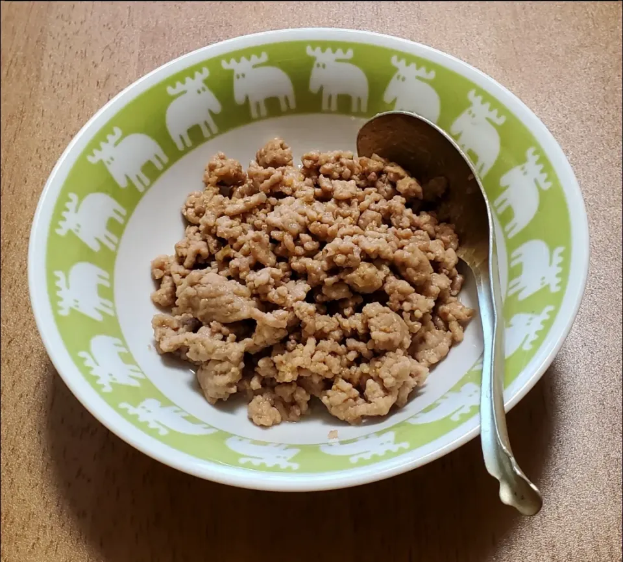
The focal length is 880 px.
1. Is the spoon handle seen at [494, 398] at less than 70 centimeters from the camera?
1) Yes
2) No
1)
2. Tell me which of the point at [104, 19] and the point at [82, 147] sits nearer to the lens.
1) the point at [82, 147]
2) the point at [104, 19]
1)
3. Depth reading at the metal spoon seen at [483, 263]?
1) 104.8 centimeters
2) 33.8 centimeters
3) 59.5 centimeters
2)
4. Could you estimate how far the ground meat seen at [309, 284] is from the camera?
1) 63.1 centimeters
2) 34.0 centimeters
2)
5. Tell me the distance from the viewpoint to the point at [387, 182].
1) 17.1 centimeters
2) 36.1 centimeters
2)
